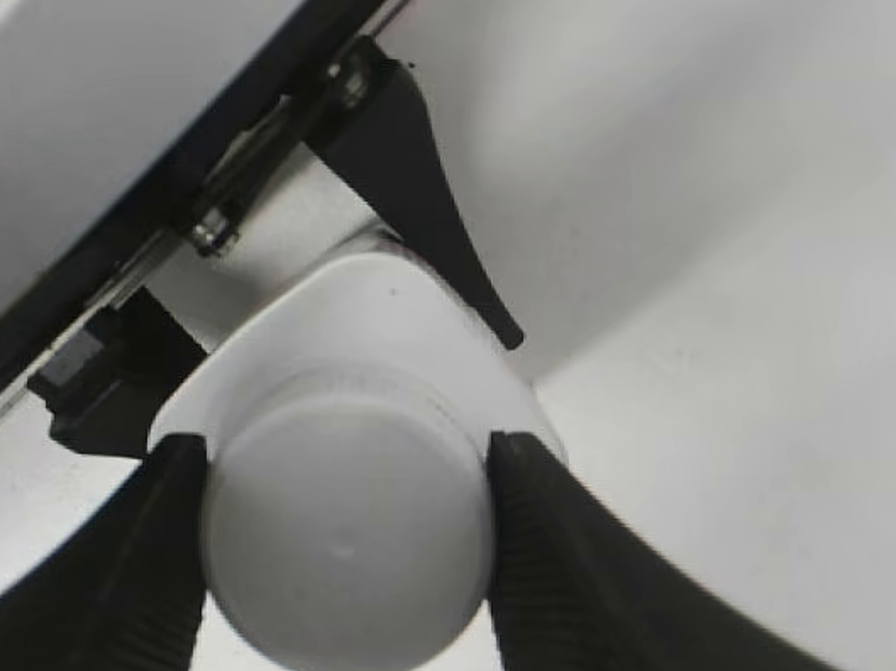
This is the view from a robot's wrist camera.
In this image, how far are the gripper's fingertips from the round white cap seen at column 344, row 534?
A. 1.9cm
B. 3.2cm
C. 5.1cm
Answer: A
